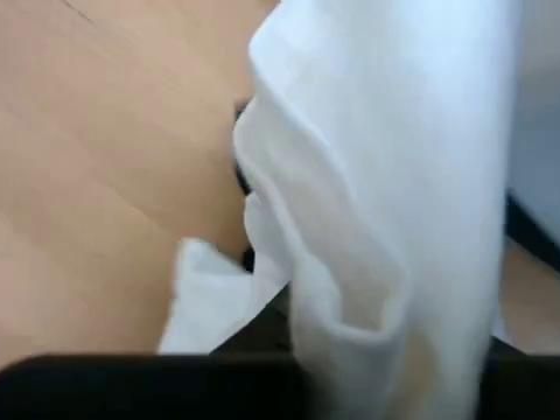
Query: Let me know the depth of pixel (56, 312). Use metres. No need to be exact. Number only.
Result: 0.23
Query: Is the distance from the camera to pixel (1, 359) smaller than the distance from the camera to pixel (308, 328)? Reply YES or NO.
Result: NO
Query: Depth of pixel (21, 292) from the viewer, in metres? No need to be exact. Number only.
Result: 0.22
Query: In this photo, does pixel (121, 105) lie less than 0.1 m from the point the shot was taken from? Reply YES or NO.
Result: NO
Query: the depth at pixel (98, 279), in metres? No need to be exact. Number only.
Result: 0.23
